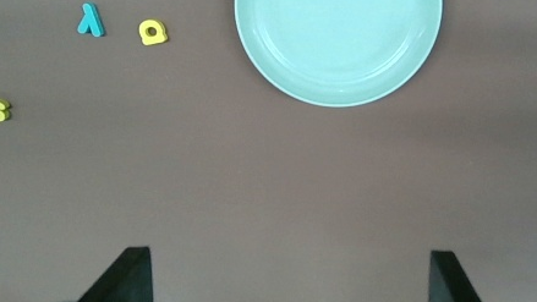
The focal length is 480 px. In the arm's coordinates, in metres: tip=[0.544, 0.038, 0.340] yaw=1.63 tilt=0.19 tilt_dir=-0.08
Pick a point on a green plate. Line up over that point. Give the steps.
Green plate: pixel (338, 1)
Where the gripper would land: (320, 47)
Offset right in the image ≈ 0.018 m
Offset up in the image ≈ 0.047 m
Image right, in the arm's axes = (cos(yaw), sin(yaw)) = (cos(1.63), sin(1.63)) = (-0.059, 0.998)
Image up, in the arm's axes = (-sin(yaw), cos(yaw)) = (-0.998, -0.059)
Move = offset right · image right + offset up · image up = 0.018 · (-0.059, 0.998) + 0.047 · (-0.998, -0.059) = (-0.048, 0.015) m
New position = tip + move = (0.544, 0.038) + (-0.048, 0.015) = (0.496, 0.053) m
Distance to move = √((-0.048)² + 0.015²) = 0.050 m
Already lined up (within 0.02 m)? 0.050 ≥ 0.02, so no
